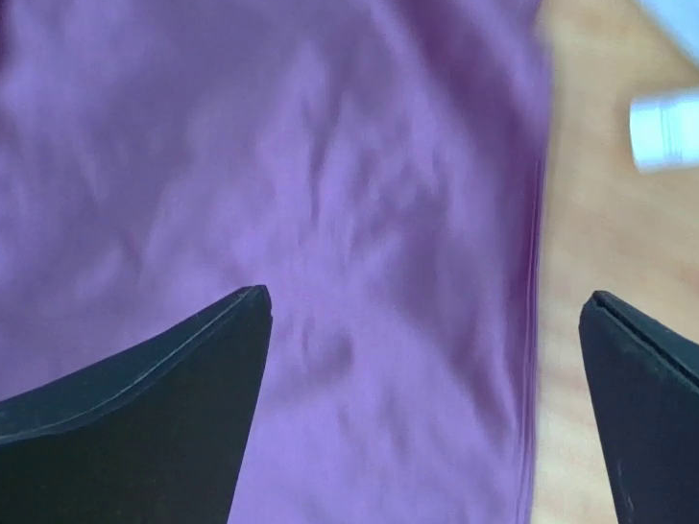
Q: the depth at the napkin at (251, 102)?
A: 12.7 in.
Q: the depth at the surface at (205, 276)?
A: 12.9 in.
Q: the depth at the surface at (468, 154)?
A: 12.1 in.
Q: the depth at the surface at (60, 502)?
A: 2.9 in.
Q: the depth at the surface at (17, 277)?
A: 13.5 in.
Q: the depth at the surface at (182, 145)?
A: 12.9 in.
